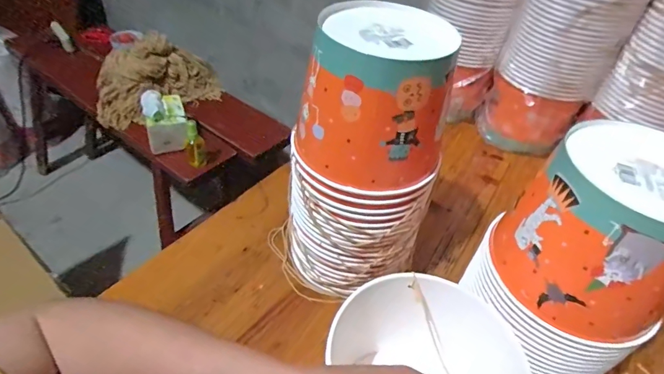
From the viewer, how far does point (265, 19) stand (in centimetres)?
131.2

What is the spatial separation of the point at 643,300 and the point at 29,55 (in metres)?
1.613

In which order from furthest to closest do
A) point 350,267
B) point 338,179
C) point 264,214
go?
point 264,214
point 350,267
point 338,179

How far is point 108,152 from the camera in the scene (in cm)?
171.8

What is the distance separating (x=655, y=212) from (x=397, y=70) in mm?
211

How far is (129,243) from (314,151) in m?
1.245

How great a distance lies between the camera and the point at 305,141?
0.399 metres

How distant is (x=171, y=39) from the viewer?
117.2 cm

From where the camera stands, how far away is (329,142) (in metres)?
0.375

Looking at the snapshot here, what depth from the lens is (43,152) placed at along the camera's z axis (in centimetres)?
166.2

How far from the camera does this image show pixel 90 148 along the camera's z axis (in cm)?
178.8

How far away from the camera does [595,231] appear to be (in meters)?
0.296

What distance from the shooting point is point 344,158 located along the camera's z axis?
1.243 feet

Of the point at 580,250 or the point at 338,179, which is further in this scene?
the point at 338,179

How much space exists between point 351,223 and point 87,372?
26.1 cm

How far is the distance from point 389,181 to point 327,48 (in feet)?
0.450

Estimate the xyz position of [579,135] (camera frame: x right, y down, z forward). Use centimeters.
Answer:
(21.5, -4.5, 34.3)

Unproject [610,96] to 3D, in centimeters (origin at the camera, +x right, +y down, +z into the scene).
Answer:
(43.8, -14.3, 62.2)

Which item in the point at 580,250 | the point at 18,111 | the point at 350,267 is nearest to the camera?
the point at 580,250

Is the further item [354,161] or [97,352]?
[354,161]

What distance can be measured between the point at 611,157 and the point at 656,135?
0.208ft

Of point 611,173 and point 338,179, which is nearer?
point 611,173

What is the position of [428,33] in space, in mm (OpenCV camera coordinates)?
(90, -144, 371)
